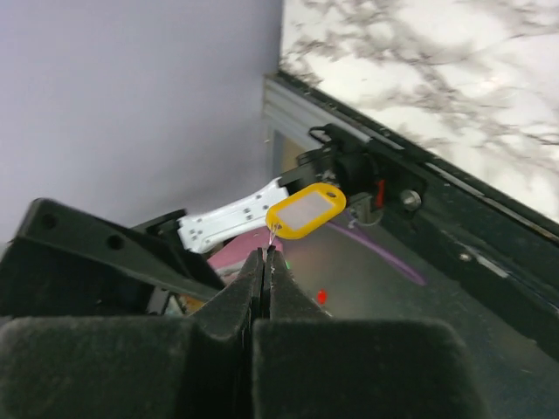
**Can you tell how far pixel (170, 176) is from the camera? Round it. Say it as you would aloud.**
sixty-nine centimetres

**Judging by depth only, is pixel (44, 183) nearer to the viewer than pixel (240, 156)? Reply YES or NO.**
YES

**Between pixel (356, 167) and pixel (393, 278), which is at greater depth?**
pixel (393, 278)

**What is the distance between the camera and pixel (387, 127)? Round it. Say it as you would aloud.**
forty-eight centimetres

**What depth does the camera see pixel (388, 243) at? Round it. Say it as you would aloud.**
fifty-five centimetres

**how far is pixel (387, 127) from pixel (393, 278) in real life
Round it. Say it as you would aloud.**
twenty-five centimetres

